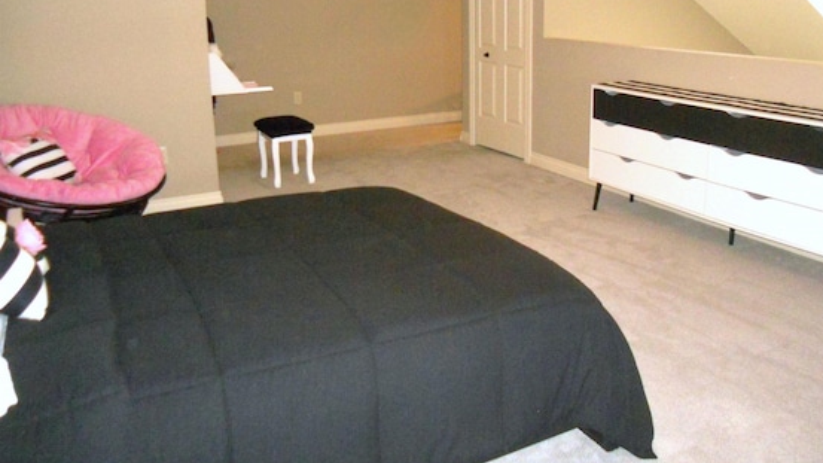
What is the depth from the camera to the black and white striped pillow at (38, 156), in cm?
354.9
